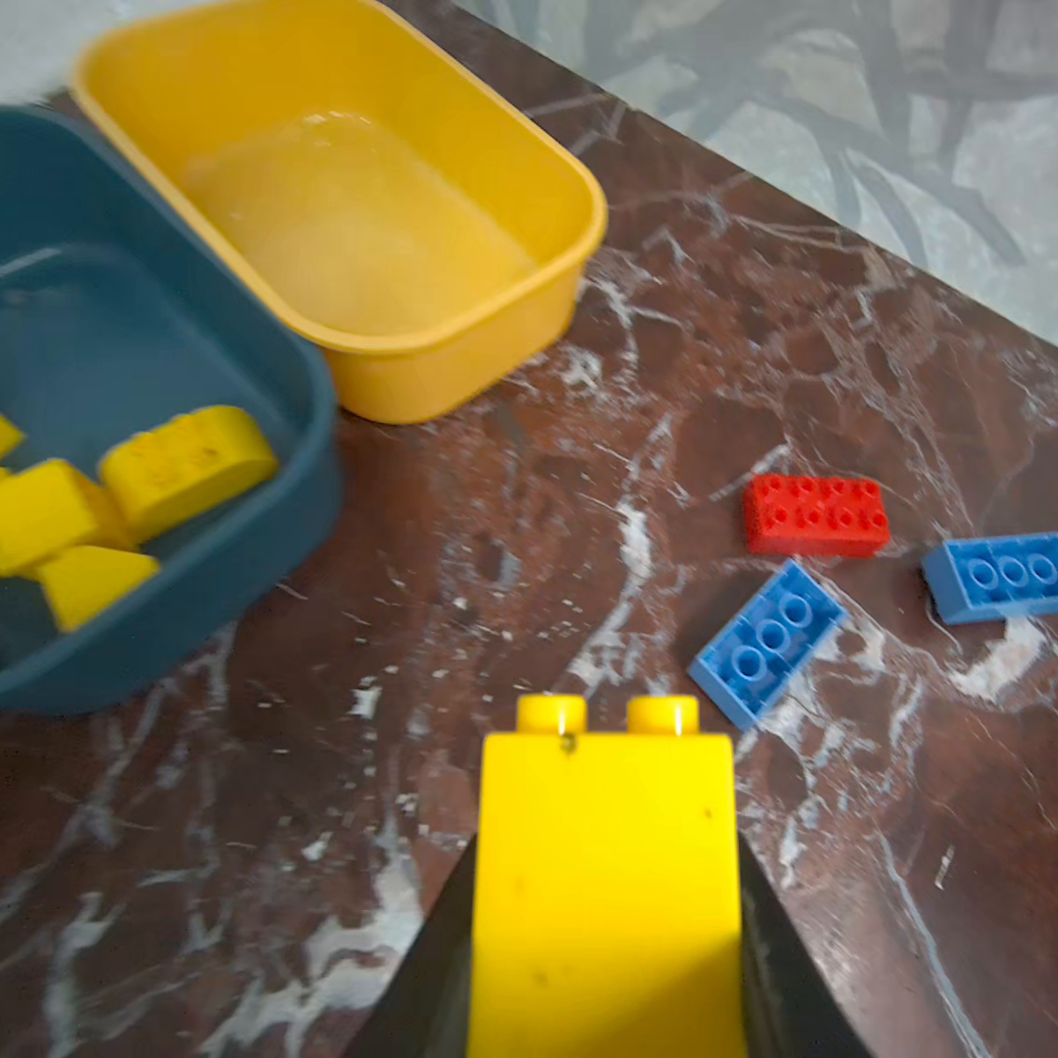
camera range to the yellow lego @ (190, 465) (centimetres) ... 24.7
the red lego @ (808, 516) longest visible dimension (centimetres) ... 6.7
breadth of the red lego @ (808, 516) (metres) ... 0.035
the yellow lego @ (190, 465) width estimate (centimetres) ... 3.9
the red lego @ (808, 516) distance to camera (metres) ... 0.278
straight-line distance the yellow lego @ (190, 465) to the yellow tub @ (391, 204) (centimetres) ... 19.5
